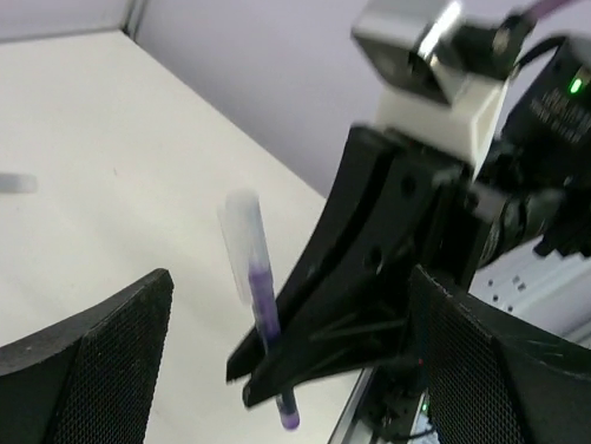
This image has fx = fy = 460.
Operator: depth of the surface at (53, 64)
[inches]
Robot: 28.0
Operator: depth of the surface at (313, 328)
[inches]
Robot: 7.7
Operator: depth of the surface at (66, 11)
[inches]
Robot: 30.8
Operator: depth of the surface at (525, 354)
[inches]
Robot: 3.1
Operator: depth of the surface at (450, 285)
[inches]
Robot: 4.9
Operator: depth of the surface at (509, 273)
[inches]
Robot: 19.7
Operator: how far is it the surface at (525, 354) to the surface at (450, 285)
[inches]
Robot: 1.8
Operator: At what distance from the camera does the surface at (170, 269) appear in inches?
Robot: 21.9
